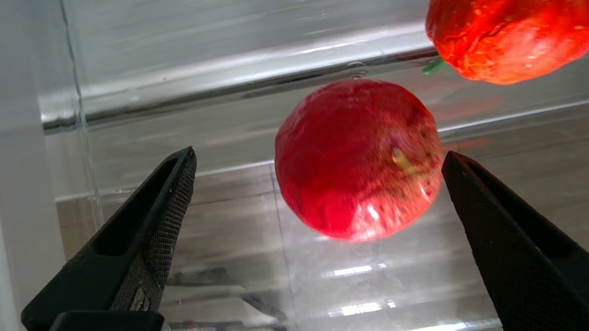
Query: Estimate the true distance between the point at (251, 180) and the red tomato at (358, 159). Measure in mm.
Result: Somewhere around 162 millimetres.
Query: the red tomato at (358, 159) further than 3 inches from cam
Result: Yes.
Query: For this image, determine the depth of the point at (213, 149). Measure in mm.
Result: About 267 millimetres.
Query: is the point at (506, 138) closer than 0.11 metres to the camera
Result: No.
